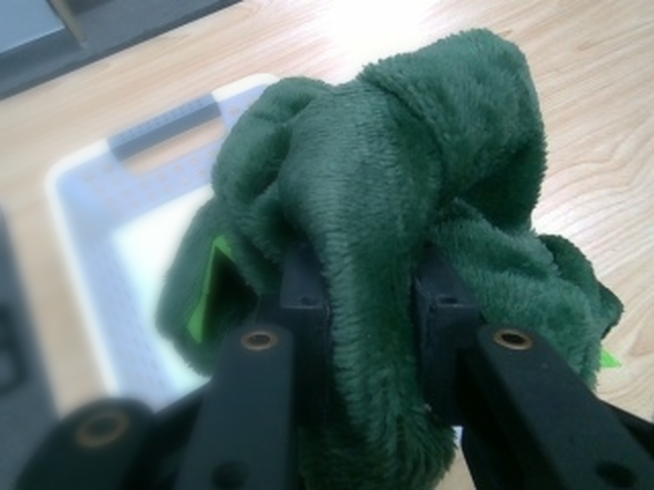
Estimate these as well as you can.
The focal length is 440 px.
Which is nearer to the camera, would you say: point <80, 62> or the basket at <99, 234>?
basket at <99, 234>
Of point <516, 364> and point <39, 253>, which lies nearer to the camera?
point <516, 364>
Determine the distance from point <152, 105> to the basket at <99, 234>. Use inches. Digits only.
5.8
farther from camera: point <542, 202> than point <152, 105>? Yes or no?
no
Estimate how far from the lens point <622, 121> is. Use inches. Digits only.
14.9
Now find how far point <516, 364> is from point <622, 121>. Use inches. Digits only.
15.8
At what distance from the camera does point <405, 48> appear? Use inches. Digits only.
16.6
